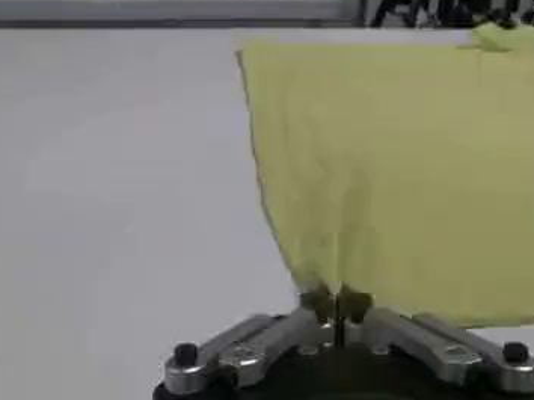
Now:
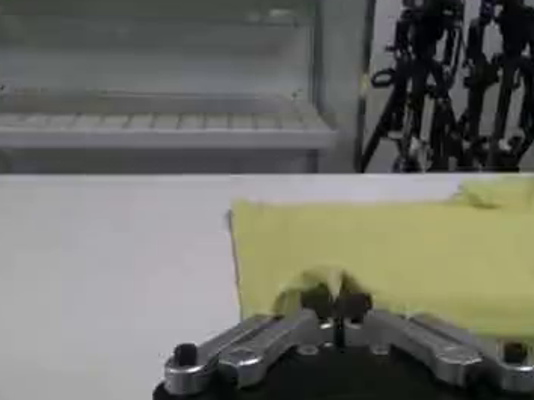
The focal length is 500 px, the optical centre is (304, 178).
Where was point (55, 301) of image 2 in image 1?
[45, 131]
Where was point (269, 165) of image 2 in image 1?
hidden
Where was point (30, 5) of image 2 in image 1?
out of view
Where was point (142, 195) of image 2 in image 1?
[133, 46]
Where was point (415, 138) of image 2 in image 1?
[423, 10]
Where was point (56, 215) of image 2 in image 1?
[44, 61]
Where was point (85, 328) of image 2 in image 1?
[76, 152]
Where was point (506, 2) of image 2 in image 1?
out of view
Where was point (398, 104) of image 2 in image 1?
out of view
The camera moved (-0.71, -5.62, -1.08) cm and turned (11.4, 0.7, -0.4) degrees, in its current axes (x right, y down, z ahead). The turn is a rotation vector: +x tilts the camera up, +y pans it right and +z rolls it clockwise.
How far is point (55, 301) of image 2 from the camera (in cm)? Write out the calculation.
Same point in image 1: (45, 131)
Lens distortion: small
Corrected for the turn = (45, 131) rotated by (-11.4, -0.7, 0.4) degrees = (37, 229)
Parallax in y = 229 - 301 = -72 px
Pixels from centre = 229 - 178 = 51 px
Depth = (focal length * move down - pixels from centre * move ahead) / parallax = (500 * (-5.62) - 51 * (-1.08)) / (-72) = (-2810 - (-55.08)) / (-72) = -2754.92 / (-72) = 38.3 cm
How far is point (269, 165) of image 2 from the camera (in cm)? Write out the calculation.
Same point in image 1: hidden, so can't triangulate
Estimated depth: about 144.2 cm
